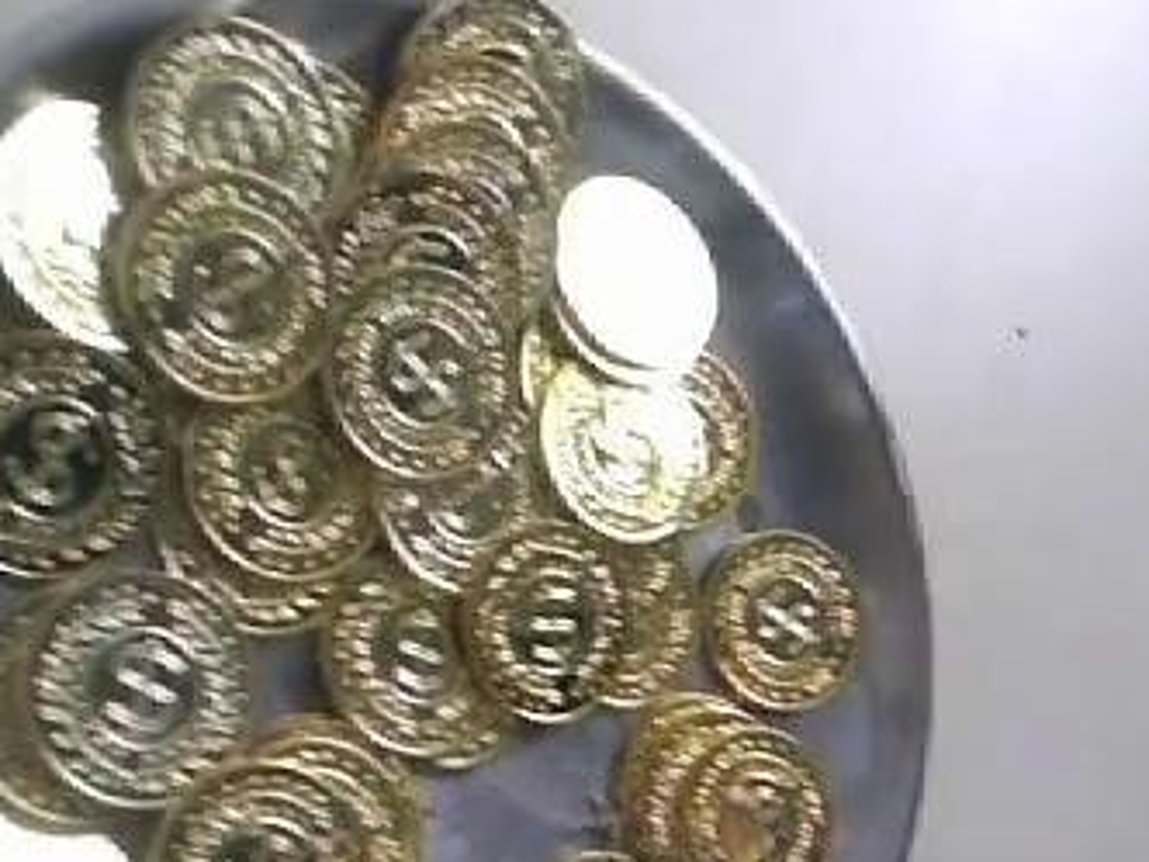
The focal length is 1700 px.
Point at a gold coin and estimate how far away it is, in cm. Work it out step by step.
Pixel: (783, 590)
Edge pixels: (785, 531), (785, 711)
Size in the image = 711 - 531 = 180 px
Real size ≈ 3.4 cm
Distance = focal length * real size / size in the image = 1700 * 3.4 / 180 = 32.1 cm
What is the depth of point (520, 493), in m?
0.288
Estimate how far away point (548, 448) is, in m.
0.290
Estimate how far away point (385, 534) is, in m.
0.273
